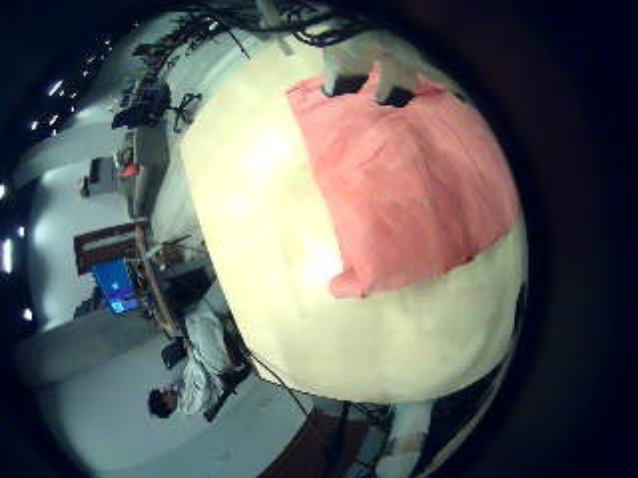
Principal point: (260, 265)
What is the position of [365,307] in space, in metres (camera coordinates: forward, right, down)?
(0.170, 0.141, 0.058)

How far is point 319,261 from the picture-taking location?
19.7cm

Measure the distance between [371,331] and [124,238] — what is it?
466.2cm

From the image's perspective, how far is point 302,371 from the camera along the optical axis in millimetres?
278

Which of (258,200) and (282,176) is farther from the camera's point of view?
(258,200)

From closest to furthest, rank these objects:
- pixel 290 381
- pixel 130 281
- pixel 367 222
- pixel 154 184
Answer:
pixel 367 222
pixel 290 381
pixel 130 281
pixel 154 184

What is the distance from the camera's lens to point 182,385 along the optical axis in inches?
37.94

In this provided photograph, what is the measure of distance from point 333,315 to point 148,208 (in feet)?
14.043

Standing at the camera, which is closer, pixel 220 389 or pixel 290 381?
pixel 290 381

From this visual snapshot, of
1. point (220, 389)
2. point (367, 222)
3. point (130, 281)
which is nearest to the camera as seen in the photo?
point (367, 222)

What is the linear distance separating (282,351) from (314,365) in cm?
7.6

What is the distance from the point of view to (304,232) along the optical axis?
0.201 metres

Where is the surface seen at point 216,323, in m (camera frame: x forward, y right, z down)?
(1.020, -0.324, 0.430)

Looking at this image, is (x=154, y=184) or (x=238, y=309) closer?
(x=238, y=309)

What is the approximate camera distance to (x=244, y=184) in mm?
241

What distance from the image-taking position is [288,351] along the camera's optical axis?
28.8cm

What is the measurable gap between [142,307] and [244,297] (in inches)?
76.41

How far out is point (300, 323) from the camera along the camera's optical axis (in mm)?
248

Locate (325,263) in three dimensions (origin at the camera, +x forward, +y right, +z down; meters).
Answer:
(0.193, 0.089, -0.001)

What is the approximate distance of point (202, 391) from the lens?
83.0 centimetres

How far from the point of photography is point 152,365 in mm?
1447

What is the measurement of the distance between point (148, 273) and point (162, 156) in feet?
7.634

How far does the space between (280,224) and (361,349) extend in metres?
0.236
